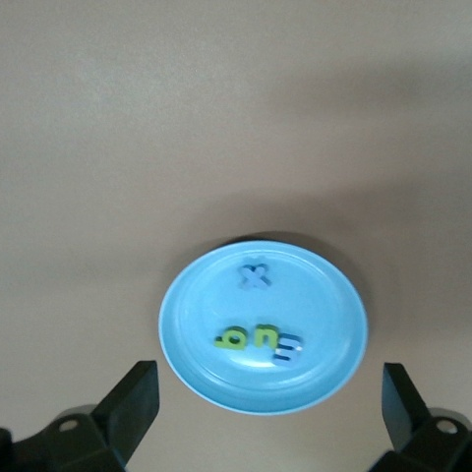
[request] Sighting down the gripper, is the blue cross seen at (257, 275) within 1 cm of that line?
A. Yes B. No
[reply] B
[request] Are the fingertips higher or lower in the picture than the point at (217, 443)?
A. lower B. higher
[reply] B
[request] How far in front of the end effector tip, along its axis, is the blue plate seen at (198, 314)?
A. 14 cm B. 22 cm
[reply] B
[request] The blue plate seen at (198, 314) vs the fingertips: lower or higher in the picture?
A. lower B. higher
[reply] B
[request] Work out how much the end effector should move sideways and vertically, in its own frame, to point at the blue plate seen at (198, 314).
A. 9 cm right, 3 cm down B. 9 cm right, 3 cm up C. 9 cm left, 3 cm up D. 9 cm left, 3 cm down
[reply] D
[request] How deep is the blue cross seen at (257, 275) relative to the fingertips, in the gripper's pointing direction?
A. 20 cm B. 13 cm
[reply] A
